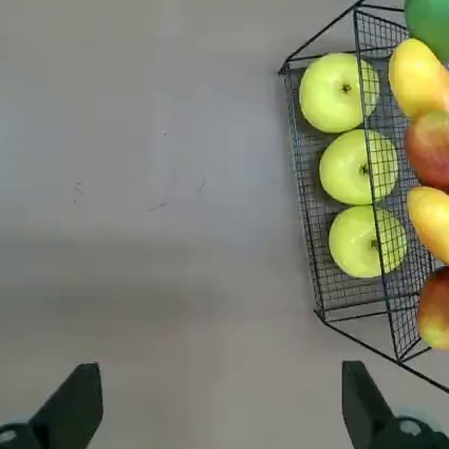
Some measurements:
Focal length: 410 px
Tell me how far into the scene the mangoes sits, measured from the camera.
[1] 33.9 inches
[2] 62.8 inches
[3] 18.3 inches
3
For alignment with the mangoes, how should the TCP move across and up or down in its own frame?
[1] 9.0 inches to the left / 0.5 inches up
[2] 9.0 inches to the right / 0.5 inches up
2
